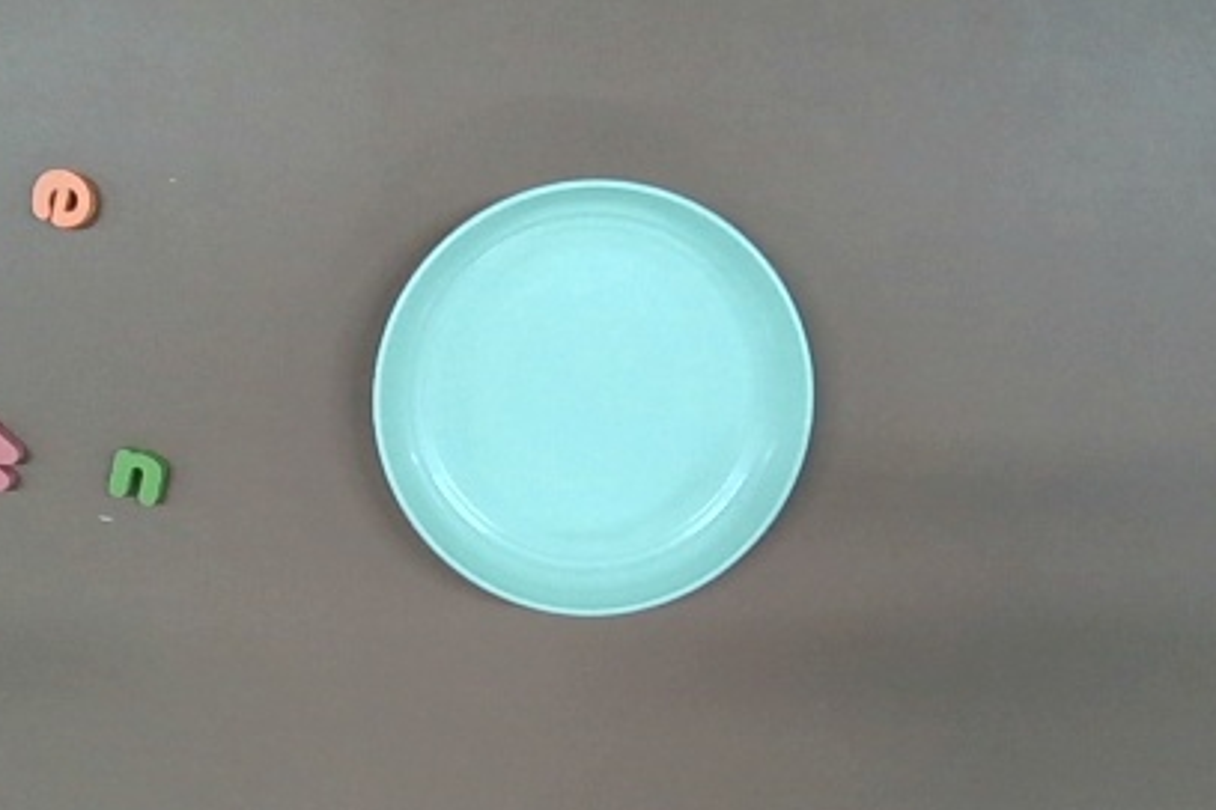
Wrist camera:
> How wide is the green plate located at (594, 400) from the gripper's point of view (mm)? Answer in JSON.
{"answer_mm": 198}
